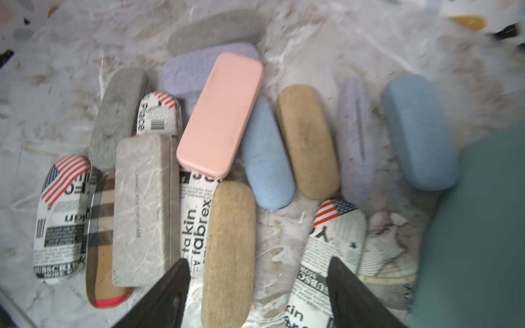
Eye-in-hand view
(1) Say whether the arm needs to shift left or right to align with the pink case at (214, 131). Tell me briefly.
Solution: Hmm, left.
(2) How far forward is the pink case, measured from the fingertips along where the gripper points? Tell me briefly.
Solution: Approximately 0.161 m.
